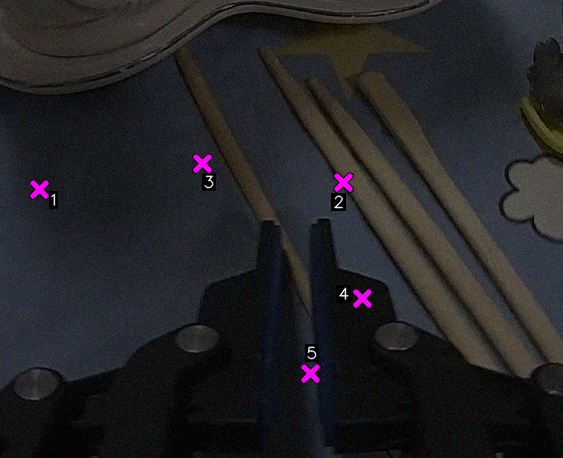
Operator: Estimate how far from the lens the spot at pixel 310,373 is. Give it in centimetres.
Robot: 12.1
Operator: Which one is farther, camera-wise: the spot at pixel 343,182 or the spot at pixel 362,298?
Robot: spot at pixel 343,182
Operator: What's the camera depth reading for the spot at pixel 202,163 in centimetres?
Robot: 14.6
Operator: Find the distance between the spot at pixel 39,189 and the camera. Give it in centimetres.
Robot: 14.2
